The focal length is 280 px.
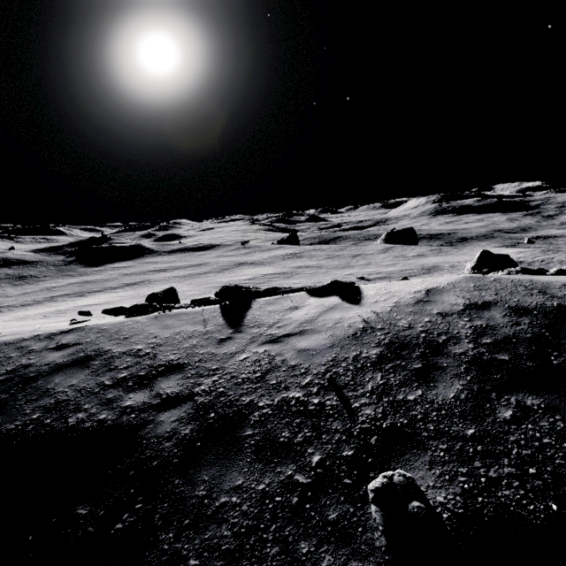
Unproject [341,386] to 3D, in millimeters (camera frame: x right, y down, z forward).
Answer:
(877, 1549, 4219)

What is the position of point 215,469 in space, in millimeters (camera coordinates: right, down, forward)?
(-807, 2221, 3377)

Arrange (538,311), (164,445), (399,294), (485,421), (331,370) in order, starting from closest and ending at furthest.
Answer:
(485,421)
(164,445)
(331,370)
(538,311)
(399,294)

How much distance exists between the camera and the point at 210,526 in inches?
112

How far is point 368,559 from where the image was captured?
2.37 m

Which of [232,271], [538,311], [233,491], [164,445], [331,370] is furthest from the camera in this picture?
[232,271]

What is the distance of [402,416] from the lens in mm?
3568

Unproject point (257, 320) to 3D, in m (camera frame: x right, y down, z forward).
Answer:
(-0.65, 0.97, 7.32)

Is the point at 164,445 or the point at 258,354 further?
the point at 258,354

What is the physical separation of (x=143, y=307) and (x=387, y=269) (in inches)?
2024

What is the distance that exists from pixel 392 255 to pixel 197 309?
72.1 meters

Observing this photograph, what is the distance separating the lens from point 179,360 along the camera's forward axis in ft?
19.1

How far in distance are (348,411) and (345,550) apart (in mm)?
1494

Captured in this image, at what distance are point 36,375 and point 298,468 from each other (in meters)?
5.79

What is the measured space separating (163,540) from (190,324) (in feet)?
16.4

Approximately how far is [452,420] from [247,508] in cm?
254

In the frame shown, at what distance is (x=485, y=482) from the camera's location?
2635 mm

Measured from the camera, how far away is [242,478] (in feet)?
10.5

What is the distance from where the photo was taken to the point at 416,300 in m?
6.21

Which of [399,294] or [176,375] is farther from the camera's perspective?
[399,294]

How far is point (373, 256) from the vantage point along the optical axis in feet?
241

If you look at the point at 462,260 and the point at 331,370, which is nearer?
the point at 331,370

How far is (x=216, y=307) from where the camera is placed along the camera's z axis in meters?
8.42
